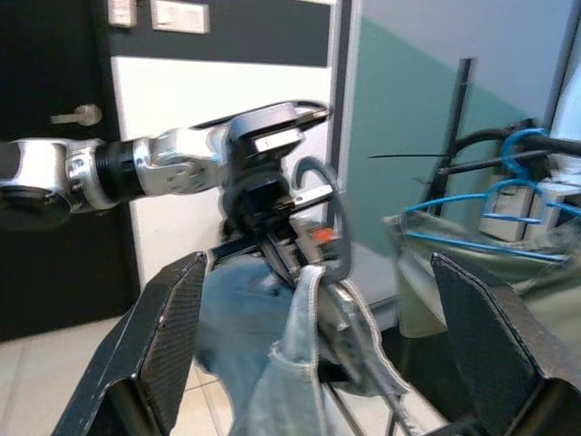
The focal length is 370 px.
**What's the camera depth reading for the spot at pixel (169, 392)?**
3.0 inches from the camera.

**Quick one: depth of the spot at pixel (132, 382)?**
Looks like 2.5 inches.

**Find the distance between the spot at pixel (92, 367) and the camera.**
It's roughly 2.6 inches from the lens.

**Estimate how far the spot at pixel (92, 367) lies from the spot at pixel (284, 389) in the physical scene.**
I get 6.6 inches.

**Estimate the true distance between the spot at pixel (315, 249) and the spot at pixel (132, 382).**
They're about 8.4 inches apart.

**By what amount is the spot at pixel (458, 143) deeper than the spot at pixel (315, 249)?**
Around 11.1 inches deeper.

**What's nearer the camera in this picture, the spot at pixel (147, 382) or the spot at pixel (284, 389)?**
The spot at pixel (147, 382) is nearer.

